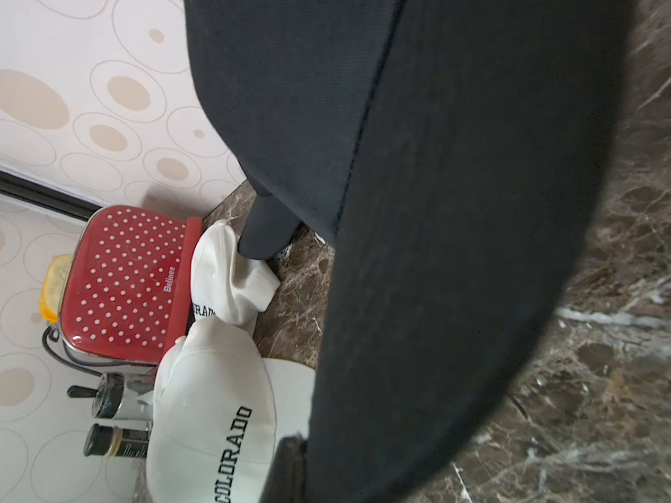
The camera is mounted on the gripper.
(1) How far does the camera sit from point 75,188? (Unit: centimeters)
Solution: 68.1 centimeters
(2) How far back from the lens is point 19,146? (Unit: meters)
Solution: 0.581 meters
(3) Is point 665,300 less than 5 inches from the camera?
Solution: No
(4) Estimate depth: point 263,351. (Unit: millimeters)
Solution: 428 millimeters
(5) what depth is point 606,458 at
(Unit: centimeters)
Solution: 18.5 centimeters
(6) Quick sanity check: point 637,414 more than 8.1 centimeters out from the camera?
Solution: Yes
